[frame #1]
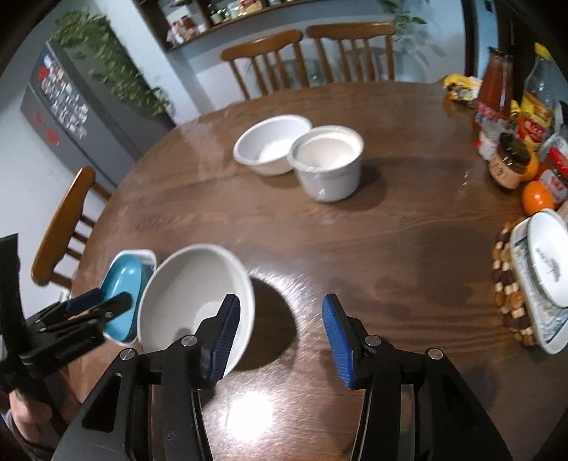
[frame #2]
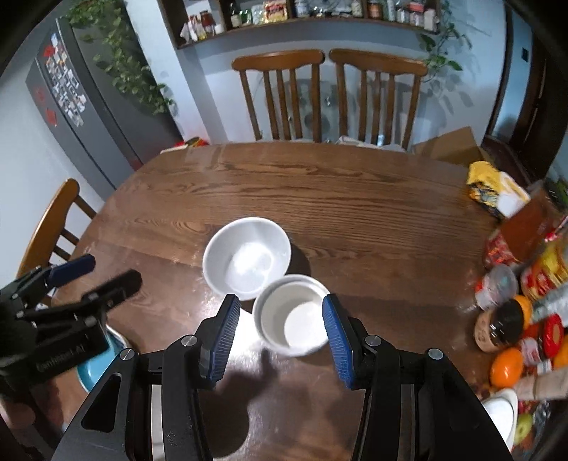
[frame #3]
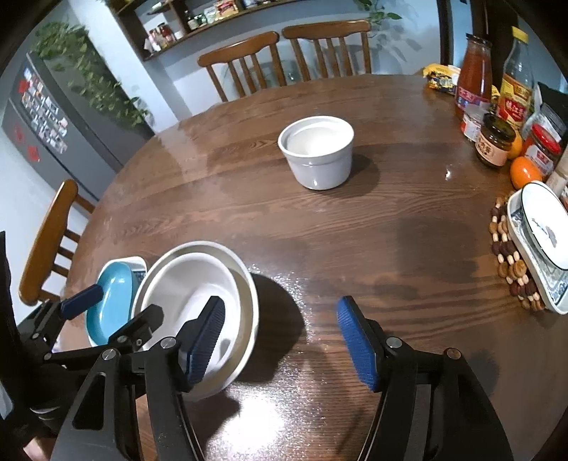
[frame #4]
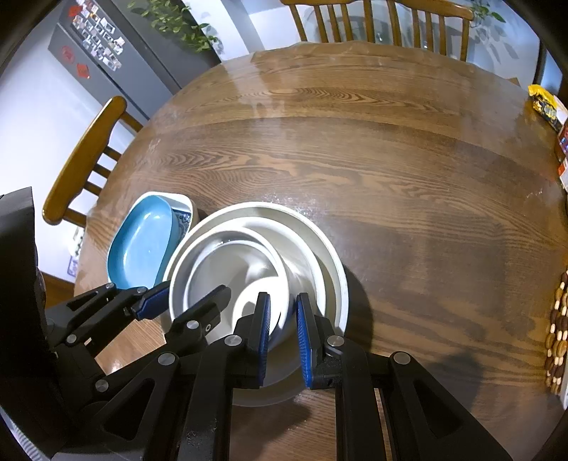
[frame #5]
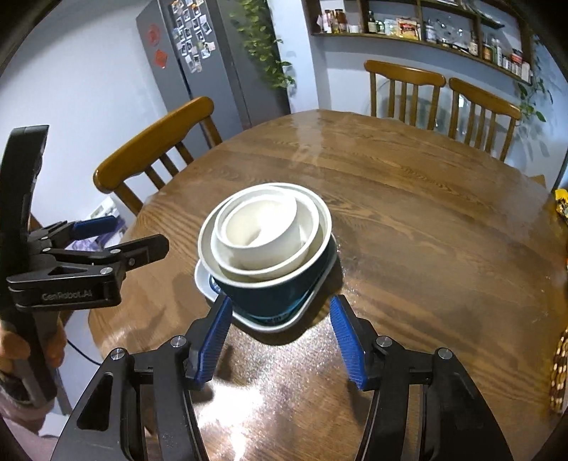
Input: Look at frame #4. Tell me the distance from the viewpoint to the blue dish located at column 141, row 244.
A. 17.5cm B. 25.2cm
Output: B
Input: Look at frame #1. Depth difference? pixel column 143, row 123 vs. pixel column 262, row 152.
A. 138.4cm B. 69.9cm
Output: B
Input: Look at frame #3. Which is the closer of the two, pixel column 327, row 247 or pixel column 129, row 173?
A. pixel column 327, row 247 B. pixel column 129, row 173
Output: A
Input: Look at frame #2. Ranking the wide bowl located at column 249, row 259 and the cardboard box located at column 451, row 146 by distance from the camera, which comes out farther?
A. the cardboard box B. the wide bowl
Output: A
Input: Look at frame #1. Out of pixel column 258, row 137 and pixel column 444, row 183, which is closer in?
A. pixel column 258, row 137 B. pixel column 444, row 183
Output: B
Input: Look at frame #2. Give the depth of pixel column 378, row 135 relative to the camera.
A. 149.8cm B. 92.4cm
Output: B
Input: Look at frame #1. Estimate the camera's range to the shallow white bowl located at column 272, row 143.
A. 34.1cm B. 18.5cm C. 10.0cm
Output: A
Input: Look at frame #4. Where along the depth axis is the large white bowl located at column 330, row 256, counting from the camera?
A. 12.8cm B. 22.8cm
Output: A
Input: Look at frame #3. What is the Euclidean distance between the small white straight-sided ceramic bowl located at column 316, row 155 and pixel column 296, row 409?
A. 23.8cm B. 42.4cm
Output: A
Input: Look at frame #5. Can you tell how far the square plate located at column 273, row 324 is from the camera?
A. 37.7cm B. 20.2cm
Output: B
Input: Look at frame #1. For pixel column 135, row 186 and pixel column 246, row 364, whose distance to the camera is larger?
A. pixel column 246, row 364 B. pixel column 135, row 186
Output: B
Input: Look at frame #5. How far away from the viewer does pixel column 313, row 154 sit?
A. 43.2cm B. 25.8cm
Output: A
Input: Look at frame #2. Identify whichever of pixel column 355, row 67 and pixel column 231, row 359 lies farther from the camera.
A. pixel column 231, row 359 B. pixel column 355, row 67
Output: B
